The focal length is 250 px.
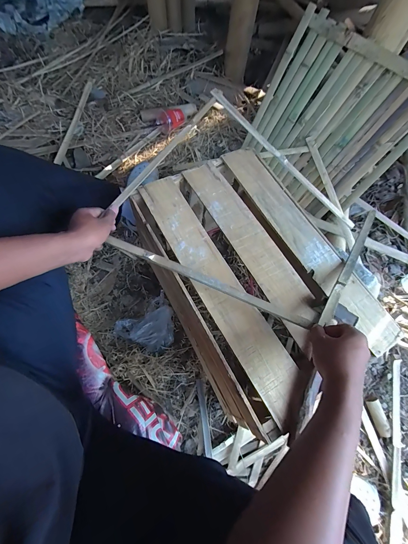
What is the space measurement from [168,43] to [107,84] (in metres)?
0.33

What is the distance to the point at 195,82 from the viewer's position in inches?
43.93

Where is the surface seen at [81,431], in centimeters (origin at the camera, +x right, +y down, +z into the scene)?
(-19.6, 25.6, 40.6)

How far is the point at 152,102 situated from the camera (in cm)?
112.5

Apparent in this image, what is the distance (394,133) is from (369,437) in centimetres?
90.0

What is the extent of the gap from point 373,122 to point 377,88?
0.09m

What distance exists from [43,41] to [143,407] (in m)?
1.67

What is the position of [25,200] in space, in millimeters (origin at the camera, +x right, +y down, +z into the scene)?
(-380, -152, 538)

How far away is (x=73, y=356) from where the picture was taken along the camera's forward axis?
0.50 meters

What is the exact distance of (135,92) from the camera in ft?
3.63

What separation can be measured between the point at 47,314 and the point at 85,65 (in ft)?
4.18

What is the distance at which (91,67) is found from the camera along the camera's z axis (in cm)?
116.2

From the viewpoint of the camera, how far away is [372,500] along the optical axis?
647 mm

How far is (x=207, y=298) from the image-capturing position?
521 mm

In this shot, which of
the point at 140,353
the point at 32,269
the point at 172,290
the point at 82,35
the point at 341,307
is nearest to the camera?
the point at 32,269

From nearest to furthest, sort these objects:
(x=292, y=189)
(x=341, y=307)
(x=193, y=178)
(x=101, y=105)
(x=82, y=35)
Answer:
(x=341, y=307) < (x=193, y=178) < (x=292, y=189) < (x=101, y=105) < (x=82, y=35)

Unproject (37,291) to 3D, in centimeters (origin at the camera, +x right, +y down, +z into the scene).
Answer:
(-29.4, 3.4, 44.6)

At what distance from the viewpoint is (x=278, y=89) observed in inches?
34.05

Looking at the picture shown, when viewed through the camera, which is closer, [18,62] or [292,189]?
[292,189]

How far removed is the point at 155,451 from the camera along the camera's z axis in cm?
41.0

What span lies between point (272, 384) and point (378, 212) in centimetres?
88.5

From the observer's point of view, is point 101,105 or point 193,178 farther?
point 101,105
